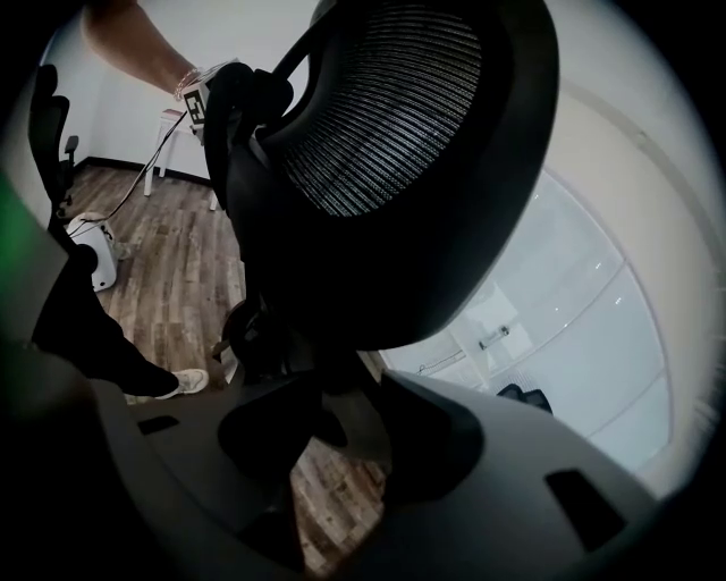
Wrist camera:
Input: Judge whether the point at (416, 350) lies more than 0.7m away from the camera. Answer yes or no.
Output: Yes.
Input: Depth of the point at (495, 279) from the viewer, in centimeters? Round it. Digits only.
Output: 119
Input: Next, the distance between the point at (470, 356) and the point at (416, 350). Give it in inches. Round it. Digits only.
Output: 17
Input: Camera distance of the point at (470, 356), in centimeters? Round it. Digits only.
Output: 112
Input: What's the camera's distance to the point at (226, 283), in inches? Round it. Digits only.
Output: 44
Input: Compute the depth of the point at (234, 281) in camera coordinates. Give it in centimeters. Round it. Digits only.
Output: 118
